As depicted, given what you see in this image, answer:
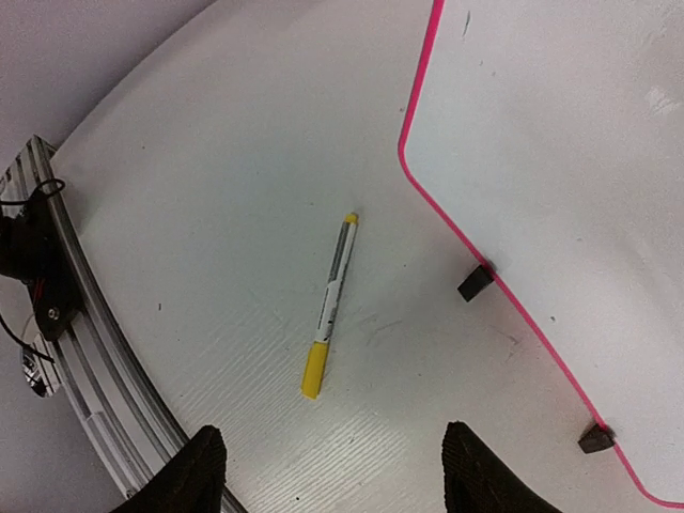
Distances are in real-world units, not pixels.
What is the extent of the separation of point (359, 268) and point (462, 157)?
11.6 cm

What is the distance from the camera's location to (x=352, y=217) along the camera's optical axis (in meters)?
0.288

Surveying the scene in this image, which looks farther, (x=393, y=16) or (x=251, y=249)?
(x=393, y=16)

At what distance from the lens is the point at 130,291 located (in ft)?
1.044

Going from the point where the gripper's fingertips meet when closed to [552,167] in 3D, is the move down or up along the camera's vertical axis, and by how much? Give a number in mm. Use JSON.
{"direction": "up", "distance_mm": 95}

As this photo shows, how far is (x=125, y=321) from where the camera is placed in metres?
0.311

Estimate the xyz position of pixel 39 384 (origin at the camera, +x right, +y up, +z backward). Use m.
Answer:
(-0.334, -0.144, -0.307)

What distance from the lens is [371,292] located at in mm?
275

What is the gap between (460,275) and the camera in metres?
0.265

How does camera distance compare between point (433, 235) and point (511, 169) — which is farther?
point (433, 235)

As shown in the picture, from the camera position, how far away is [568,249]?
171mm

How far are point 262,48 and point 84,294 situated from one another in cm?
33.0

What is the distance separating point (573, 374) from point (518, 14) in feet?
0.741

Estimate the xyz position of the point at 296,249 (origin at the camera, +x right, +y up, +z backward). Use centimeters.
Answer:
(-3.0, 0.6, -29.5)

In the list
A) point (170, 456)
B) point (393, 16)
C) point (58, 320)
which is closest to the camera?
point (170, 456)

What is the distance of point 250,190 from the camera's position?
318 millimetres

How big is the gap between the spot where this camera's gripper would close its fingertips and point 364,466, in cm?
18.2

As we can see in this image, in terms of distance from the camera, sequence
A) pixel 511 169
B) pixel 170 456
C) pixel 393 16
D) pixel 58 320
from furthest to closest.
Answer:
pixel 393 16, pixel 58 320, pixel 170 456, pixel 511 169

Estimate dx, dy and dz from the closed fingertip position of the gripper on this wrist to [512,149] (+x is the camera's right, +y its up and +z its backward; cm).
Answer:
(9.0, 10.7, -7.6)

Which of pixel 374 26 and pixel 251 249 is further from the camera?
pixel 374 26

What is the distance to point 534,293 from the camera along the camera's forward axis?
0.213m

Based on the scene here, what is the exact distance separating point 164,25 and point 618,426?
67.2 centimetres

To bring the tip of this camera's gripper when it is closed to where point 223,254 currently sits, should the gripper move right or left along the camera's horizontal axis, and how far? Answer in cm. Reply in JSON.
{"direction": "left", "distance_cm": 9.7}

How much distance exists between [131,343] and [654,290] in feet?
1.278

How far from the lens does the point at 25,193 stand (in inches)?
14.58

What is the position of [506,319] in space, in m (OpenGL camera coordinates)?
(0.127, -0.045, -0.250)

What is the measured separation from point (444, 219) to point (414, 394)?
0.129 meters
